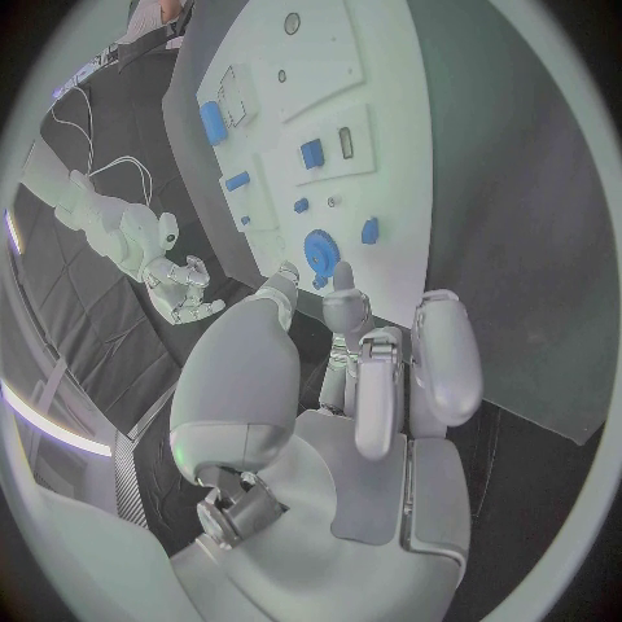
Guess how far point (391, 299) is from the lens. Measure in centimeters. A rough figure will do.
21 cm.
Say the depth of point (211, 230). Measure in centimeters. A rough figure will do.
54 cm.
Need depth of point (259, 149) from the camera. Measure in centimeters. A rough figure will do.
21 cm.
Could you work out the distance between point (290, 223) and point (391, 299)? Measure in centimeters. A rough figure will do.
18 cm.
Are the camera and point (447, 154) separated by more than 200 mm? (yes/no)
No.
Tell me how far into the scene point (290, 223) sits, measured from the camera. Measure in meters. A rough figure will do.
0.26 m.
